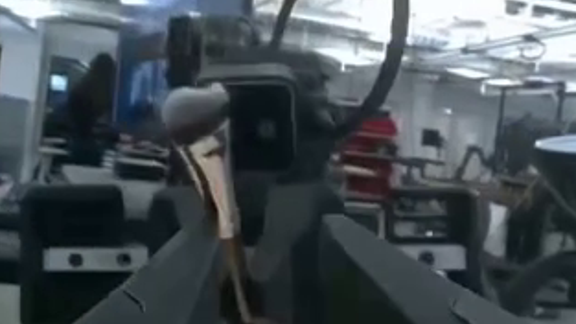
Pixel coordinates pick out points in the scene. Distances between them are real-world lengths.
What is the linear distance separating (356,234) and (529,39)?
5.179 m

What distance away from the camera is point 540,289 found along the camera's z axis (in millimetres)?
544

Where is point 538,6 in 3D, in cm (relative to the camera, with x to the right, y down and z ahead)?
(189.0, -119.8, 474.4)

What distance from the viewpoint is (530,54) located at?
15.956 ft

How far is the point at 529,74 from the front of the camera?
489.1cm

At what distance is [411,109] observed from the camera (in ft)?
15.974

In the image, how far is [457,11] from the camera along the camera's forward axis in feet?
15.387

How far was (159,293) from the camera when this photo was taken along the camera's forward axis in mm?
73

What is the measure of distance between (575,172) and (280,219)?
1.225ft

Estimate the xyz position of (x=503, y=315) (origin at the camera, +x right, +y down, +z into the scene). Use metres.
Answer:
(0.024, 0.018, 0.073)

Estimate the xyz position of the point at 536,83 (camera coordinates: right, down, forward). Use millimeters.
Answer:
(1923, -624, 4905)

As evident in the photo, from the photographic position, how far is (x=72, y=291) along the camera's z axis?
239 mm

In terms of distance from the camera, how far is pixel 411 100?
4.863m

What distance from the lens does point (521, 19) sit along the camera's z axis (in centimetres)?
479.8
